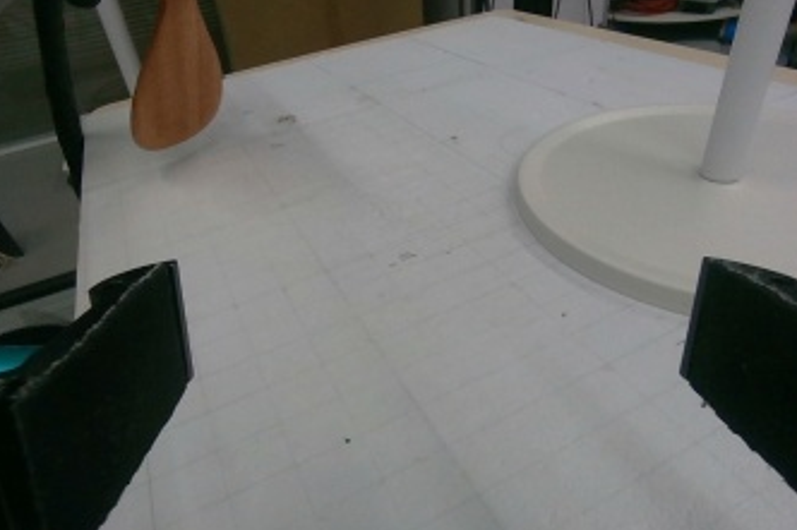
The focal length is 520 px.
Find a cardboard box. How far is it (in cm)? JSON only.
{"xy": [291, 13], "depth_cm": 183.9}
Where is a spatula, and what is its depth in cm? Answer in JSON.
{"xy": [178, 85], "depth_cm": 35.6}
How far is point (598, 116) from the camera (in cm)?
35.2
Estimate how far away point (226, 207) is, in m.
0.33
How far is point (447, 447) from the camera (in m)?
0.18
